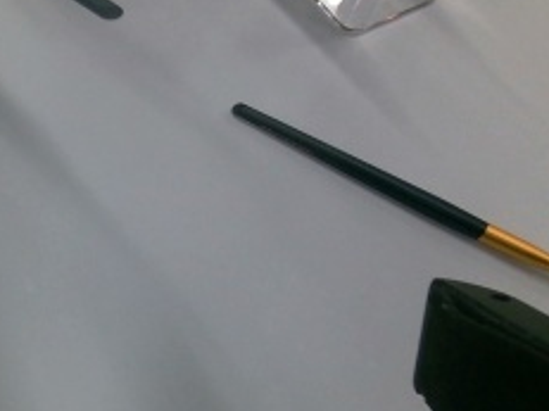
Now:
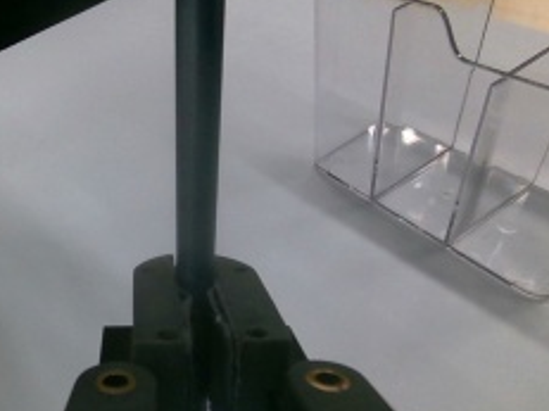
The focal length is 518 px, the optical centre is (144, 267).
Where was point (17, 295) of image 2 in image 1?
out of view
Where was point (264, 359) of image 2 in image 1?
on the gripper
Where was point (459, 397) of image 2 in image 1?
[264, 91]
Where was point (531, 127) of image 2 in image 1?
out of view
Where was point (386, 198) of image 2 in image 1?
out of view
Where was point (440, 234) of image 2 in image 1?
out of view
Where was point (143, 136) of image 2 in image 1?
out of view
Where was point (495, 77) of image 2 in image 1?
out of view
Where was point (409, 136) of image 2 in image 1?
out of view
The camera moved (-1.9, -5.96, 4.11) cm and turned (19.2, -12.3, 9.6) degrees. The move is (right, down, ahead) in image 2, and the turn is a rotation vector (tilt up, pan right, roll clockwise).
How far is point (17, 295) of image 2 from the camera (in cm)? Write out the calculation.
Same point in image 1: out of view, so can't triangulate
Depth by eye ≈ 27.0 cm
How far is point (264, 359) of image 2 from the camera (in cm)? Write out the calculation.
Same point in image 1: it moves with the camera, so can't triangulate
Depth by eye ≈ 7.4 cm
